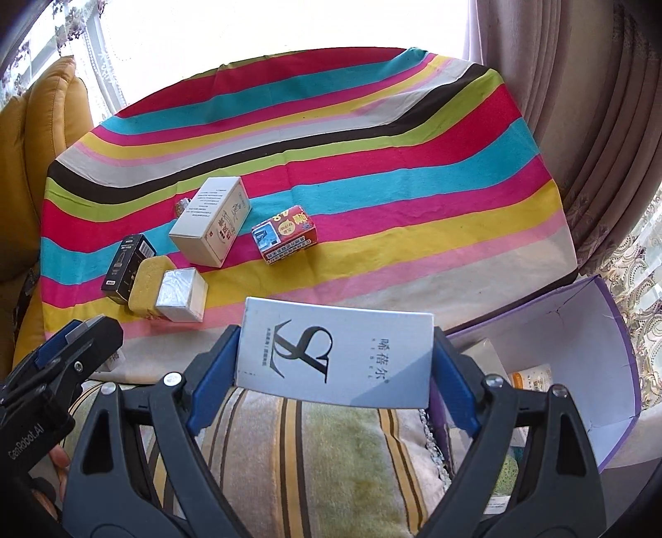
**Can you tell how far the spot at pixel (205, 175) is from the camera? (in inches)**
Seen from the camera, the spot at pixel (205, 175) lies at a depth of 14.7in.

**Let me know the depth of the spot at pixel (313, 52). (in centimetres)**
The range from the camera to the spot at pixel (313, 52) is 45.8cm.

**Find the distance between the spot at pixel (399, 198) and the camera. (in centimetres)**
The spot at pixel (399, 198) sits 30.7cm from the camera.

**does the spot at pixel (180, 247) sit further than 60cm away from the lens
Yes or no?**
no

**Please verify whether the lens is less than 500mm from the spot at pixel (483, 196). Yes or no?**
yes

